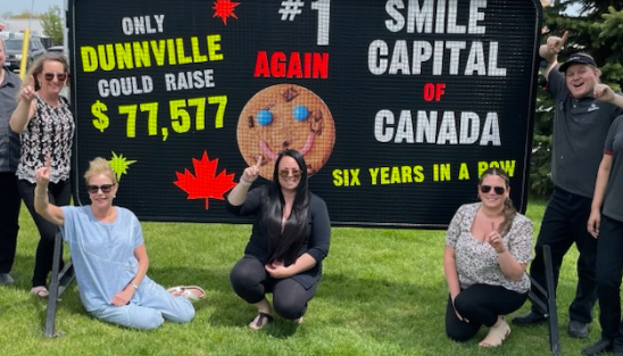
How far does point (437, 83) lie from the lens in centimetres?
479

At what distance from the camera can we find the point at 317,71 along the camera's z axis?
4.81 metres

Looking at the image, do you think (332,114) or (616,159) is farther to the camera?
(332,114)

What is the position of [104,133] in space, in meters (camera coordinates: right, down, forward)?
(-1.41, -0.30, 4.87)

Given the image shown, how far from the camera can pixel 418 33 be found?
15.5 ft

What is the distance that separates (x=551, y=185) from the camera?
30.9ft

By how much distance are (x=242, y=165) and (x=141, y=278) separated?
3.29 feet

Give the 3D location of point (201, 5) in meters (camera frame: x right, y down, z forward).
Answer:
(-0.72, -1.14, 4.74)

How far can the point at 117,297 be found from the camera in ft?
14.7

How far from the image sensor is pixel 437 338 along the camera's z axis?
4572 mm

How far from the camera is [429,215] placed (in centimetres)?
498

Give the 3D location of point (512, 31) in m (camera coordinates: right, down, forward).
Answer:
(1.32, -0.96, 4.69)

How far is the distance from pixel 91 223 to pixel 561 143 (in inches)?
120

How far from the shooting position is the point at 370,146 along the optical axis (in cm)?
491

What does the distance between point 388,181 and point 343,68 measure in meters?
0.83

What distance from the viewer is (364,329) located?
470 cm

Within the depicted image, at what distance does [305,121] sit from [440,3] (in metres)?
1.17

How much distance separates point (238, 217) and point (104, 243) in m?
0.91

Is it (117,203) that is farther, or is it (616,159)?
(117,203)

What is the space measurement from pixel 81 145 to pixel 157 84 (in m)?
0.67

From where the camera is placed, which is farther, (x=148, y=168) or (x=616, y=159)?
(x=148, y=168)
